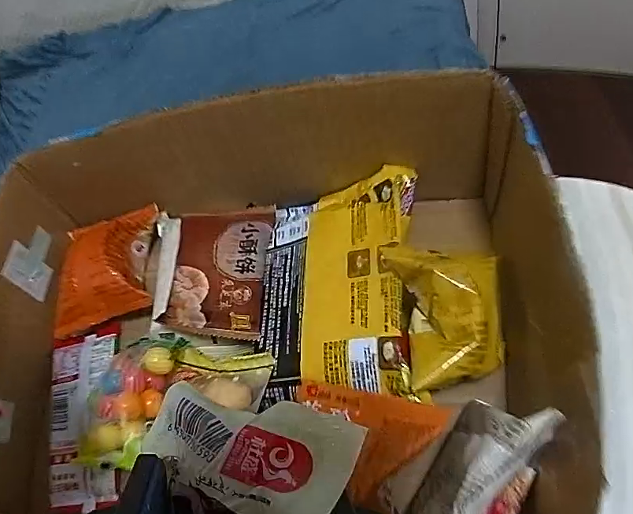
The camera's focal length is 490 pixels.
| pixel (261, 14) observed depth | 47 inches |
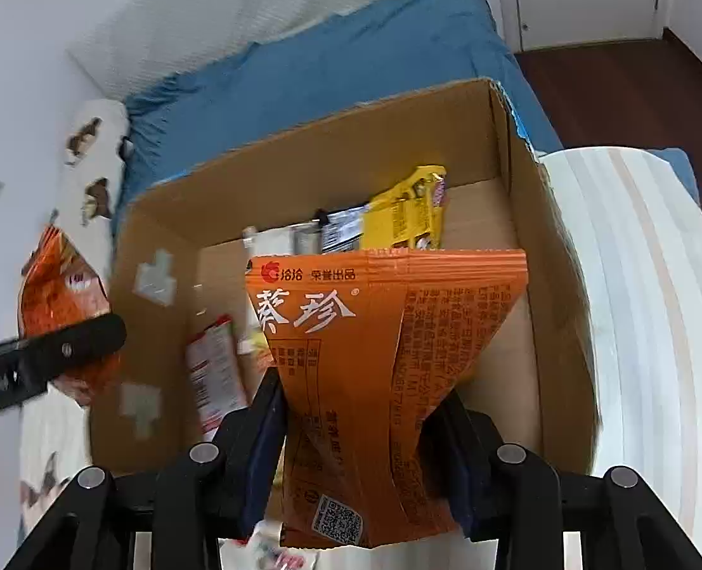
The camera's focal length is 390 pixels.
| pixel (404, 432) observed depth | 4 inches |
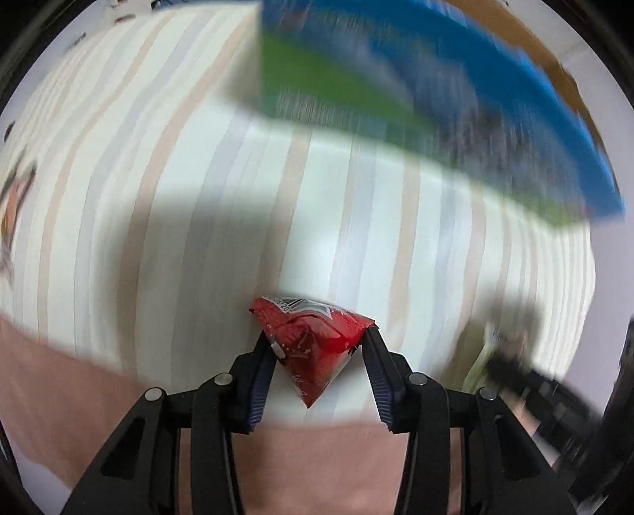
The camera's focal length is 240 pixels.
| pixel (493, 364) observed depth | 5 inches |
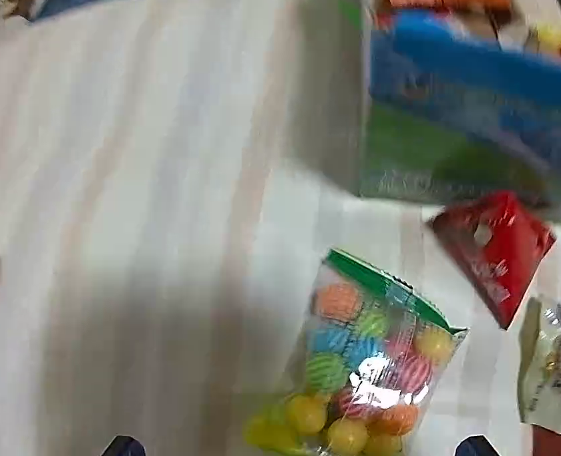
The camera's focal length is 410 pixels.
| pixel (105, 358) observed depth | 7 inches |
